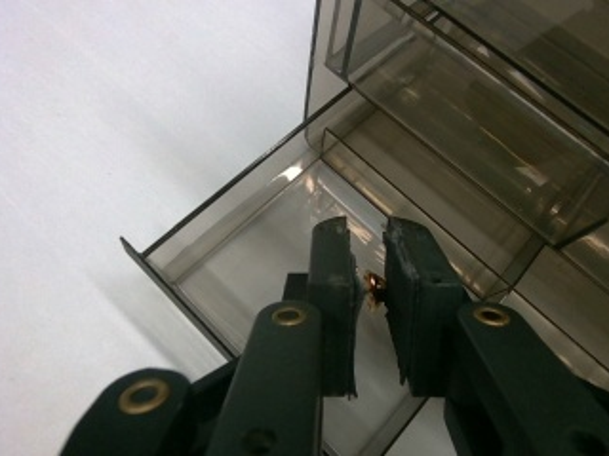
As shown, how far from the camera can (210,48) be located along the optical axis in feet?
0.544

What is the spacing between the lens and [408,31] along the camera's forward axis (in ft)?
0.301

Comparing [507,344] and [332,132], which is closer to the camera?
[507,344]

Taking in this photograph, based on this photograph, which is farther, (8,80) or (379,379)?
(8,80)

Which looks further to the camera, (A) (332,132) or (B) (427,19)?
(A) (332,132)

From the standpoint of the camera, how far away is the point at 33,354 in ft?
0.383

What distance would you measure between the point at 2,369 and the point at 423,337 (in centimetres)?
11.0

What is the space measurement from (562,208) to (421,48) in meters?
0.049

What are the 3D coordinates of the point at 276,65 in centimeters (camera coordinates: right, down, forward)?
(-1.1, -6.5, 16.5)

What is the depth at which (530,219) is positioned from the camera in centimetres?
9.9

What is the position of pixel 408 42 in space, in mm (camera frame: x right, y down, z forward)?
(24, -43, 94)

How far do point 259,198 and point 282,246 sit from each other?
0.061 feet

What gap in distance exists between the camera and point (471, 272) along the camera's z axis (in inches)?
5.14

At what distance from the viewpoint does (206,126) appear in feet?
0.494

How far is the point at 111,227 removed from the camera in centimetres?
13.3

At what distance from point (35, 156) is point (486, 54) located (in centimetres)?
13.9

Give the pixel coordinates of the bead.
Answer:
(372, 282)

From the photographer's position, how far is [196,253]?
0.131 m
